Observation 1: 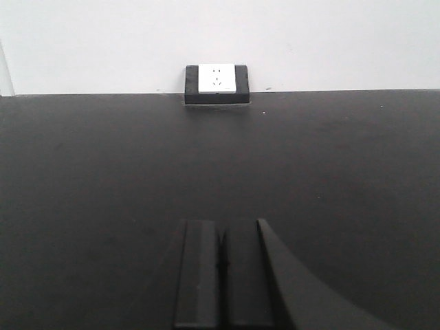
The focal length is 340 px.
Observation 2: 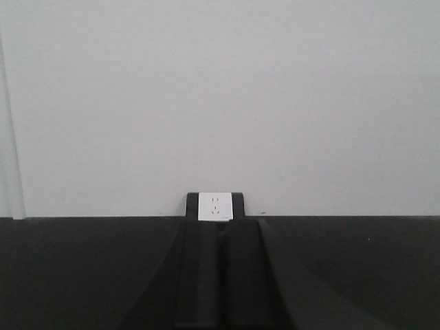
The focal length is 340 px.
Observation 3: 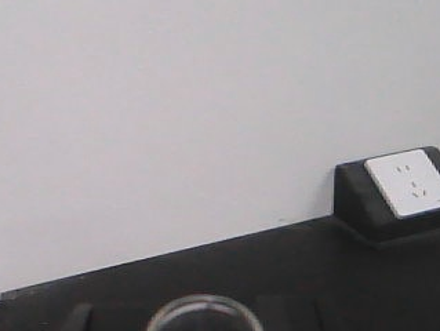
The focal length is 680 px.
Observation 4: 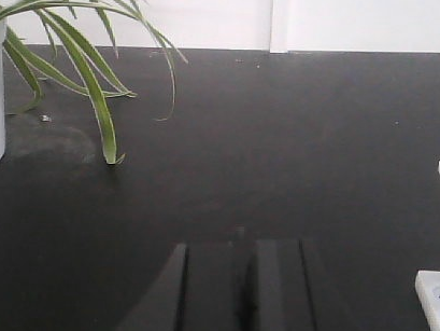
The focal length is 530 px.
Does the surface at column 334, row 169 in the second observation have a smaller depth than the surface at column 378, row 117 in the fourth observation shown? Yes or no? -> no
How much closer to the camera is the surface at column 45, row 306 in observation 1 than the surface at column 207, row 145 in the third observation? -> 18.7 inches
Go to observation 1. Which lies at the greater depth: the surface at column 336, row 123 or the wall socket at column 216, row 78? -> the wall socket at column 216, row 78
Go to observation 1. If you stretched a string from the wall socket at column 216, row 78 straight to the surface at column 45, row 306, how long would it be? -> 23.2 inches
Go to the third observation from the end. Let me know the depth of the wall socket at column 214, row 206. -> 33.3 inches
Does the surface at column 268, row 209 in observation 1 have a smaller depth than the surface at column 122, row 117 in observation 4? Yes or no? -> yes
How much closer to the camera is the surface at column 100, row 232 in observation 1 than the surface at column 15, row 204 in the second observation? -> 19.9 inches
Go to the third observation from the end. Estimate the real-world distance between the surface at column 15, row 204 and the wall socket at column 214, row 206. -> 20.3 inches
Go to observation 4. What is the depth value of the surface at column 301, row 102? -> 25.6 inches
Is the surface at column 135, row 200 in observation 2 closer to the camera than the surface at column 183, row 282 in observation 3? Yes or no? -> no
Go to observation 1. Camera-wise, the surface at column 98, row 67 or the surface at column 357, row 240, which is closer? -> the surface at column 357, row 240
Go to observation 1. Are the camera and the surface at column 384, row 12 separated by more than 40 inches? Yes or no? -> no
